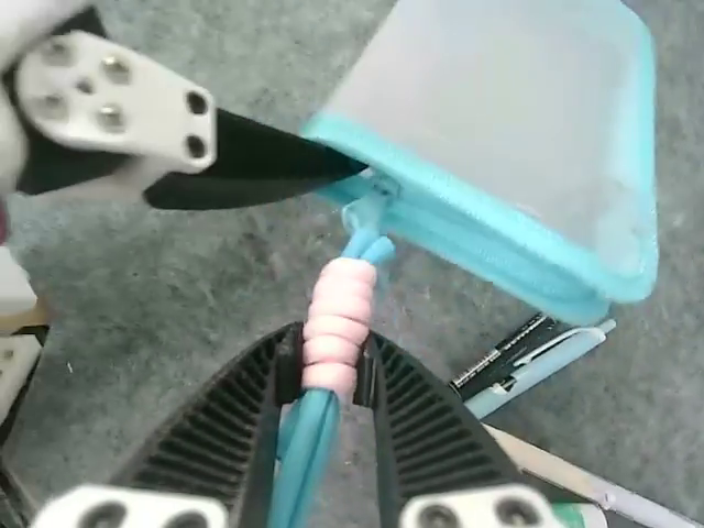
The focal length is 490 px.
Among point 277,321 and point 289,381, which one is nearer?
point 289,381

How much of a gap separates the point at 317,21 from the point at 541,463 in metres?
0.258

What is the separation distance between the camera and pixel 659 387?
0.271 meters

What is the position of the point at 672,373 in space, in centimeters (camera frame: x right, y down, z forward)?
(16.9, 6.0, 27.3)

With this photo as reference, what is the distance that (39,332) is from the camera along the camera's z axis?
233mm

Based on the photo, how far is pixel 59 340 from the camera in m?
0.234

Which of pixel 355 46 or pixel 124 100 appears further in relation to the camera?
pixel 355 46

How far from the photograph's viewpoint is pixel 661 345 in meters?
0.274

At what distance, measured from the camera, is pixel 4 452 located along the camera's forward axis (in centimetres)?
22.6

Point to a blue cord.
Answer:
(303,435)

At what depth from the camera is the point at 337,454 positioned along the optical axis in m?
0.244

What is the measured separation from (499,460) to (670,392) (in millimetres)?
236

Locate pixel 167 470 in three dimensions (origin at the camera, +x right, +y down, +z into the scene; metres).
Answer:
(-0.032, 0.034, 0.081)

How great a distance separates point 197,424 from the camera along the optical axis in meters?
0.092

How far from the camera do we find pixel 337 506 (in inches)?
9.52

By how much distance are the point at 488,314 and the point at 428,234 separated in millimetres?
97

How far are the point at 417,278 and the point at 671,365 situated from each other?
0.490 feet

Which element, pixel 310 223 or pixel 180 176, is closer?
pixel 180 176
